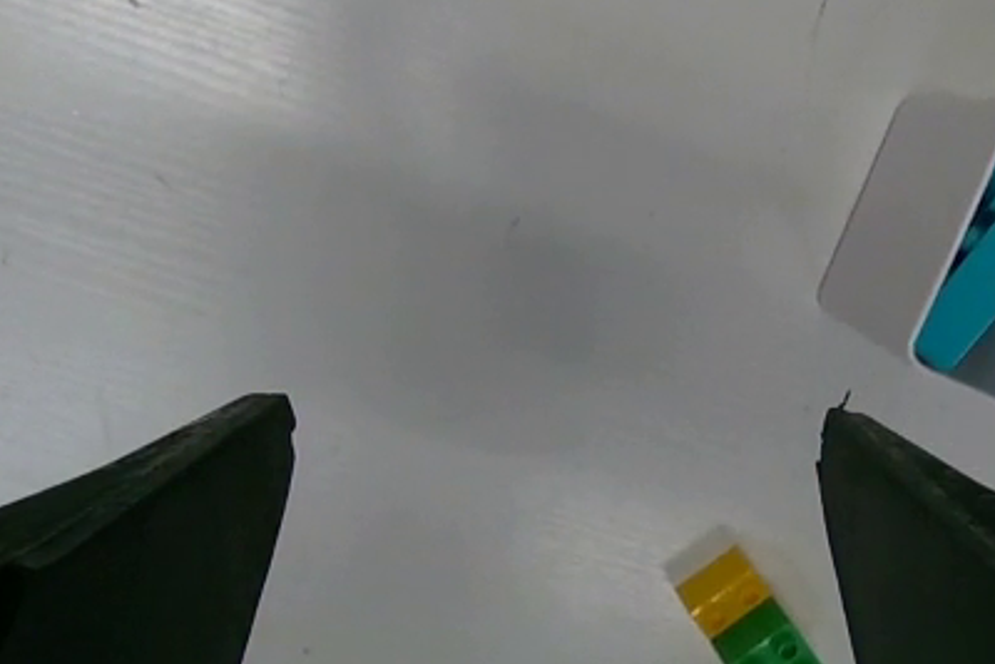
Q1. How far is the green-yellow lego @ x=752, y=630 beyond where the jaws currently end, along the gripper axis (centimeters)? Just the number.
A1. 7

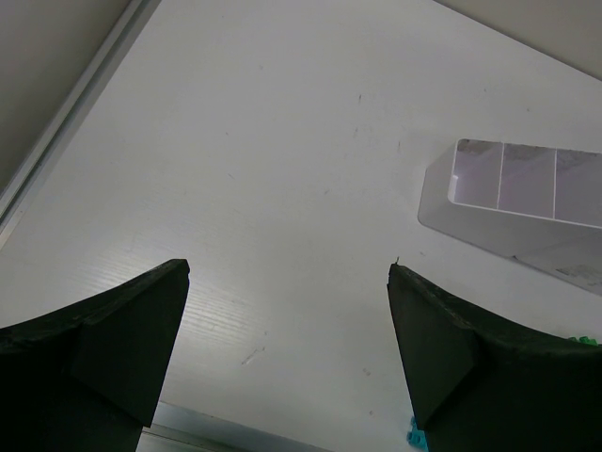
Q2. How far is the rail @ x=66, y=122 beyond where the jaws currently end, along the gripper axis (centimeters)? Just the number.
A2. 27

